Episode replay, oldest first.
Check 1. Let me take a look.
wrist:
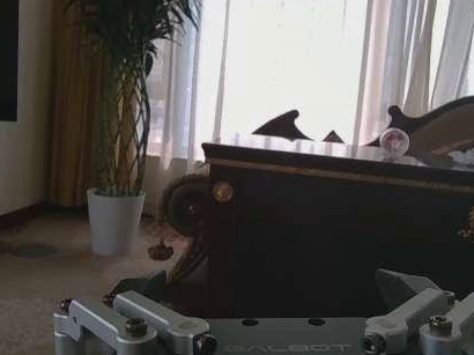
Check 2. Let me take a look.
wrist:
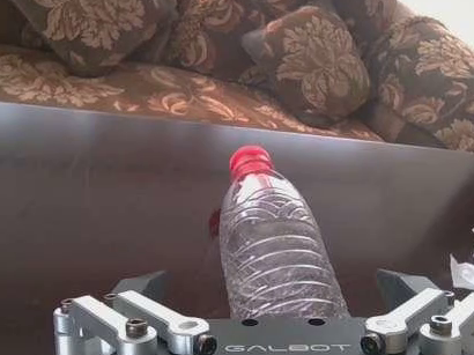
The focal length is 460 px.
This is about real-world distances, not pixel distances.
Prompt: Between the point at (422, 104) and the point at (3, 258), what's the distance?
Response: 4.2 feet

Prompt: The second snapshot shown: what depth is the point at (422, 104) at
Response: 4.3 feet

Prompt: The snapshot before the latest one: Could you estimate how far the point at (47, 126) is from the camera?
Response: 10.5 feet

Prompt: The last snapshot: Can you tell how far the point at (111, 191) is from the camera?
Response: 1.1 feet

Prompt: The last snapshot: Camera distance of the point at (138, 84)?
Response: 4.0 feet

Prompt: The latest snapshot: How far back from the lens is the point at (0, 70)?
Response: 3.5 feet

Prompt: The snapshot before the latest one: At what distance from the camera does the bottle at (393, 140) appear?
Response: 3.5 feet

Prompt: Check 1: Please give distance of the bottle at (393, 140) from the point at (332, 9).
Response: 7.2 feet

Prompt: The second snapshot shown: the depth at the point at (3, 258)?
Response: 0.8 feet

